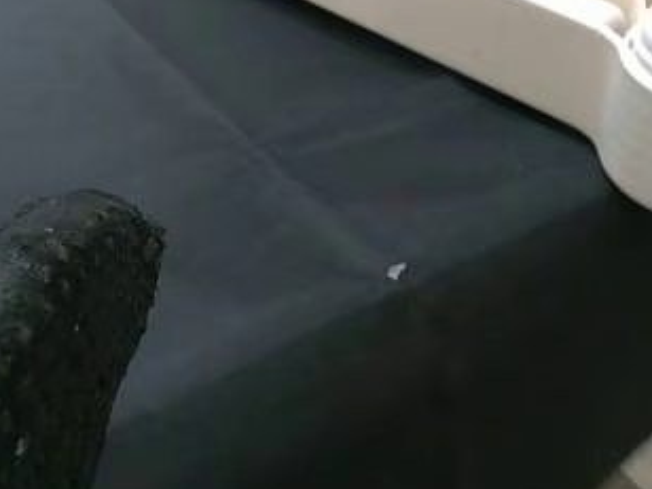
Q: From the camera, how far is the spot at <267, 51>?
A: about 0.287 metres
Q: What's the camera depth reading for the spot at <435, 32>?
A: about 0.279 metres
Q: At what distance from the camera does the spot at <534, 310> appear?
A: about 0.218 metres
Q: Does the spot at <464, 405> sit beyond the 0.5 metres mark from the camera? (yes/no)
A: no
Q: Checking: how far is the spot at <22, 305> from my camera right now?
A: about 0.073 metres
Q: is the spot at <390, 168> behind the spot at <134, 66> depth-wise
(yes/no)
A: no
